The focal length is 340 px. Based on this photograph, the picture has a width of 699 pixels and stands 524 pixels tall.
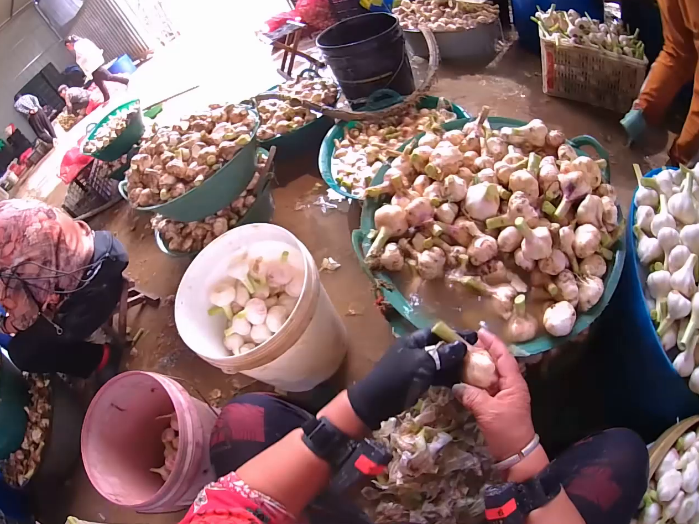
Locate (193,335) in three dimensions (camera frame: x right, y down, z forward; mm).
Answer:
(-324, 159, 649)

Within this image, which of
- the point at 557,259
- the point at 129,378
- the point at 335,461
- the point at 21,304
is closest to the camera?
the point at 335,461

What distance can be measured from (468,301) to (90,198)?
2.375 meters

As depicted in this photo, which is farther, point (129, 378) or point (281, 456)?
point (129, 378)

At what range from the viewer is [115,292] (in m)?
1.040

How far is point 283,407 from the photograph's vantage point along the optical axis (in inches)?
18.16

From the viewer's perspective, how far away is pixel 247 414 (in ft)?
1.352

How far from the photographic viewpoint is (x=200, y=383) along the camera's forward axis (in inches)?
37.10

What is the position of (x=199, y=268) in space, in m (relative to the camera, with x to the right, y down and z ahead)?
(-0.339, 0.016, 0.720)

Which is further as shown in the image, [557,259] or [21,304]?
[21,304]

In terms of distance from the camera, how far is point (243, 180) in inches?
41.40

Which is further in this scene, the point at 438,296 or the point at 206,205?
the point at 206,205

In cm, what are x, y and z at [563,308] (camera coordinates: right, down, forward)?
(32.6, 7.0, 43.3)

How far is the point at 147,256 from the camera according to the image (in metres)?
1.361

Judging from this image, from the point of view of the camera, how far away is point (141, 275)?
1.288 metres

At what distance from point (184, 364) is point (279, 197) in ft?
2.446

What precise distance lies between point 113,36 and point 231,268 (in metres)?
9.371

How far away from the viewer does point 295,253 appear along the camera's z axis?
2.489 feet

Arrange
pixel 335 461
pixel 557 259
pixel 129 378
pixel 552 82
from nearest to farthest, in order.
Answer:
1. pixel 335 461
2. pixel 557 259
3. pixel 129 378
4. pixel 552 82

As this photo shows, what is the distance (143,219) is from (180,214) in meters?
0.664

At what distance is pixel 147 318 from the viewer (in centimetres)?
115.7

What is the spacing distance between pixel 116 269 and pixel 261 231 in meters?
0.687

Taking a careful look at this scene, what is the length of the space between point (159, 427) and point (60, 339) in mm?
512
